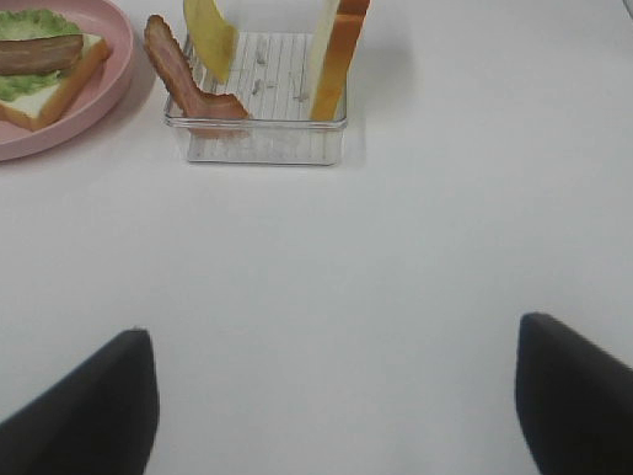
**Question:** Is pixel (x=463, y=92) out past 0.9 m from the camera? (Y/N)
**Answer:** N

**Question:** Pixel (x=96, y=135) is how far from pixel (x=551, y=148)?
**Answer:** About 0.362 m apart.

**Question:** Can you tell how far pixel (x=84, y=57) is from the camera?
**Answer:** About 0.514 m from the camera.

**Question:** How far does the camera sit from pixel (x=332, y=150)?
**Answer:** The depth is 0.462 m.

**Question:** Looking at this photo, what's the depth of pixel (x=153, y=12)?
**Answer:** Pixel (x=153, y=12) sits about 0.594 m away.

